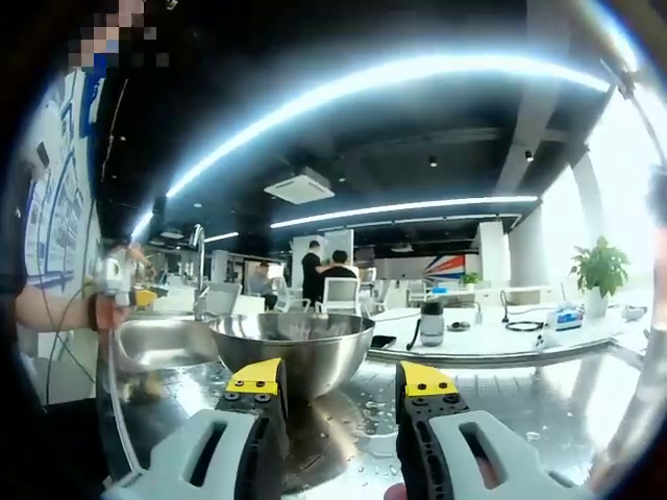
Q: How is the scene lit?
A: It is brightly lit by long strip lights on the ceiling and light from the right side.
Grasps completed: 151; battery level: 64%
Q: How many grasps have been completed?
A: 151 grasps have been completed.
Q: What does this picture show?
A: It shows a gripper with yellow-tipped jaws in front of a metal bowl on a wet, shiny surface, with an office in the background.
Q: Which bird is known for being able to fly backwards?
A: The hummingbird
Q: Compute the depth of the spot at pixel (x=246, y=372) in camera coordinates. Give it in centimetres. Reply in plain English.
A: I'd estimate 8.2 cm.
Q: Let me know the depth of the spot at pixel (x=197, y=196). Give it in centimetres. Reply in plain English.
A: Estimated at 354.2 cm.
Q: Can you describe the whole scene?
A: A wide, fisheye-style view looks past two gripper jaws toward a metal bowl on a wet metallic surface. Behind it is a white counter with a bottle and a potted plant, and further back is an office with a dark ceiling, white chairs and a few people. At the left, someone's arm reaches into view.
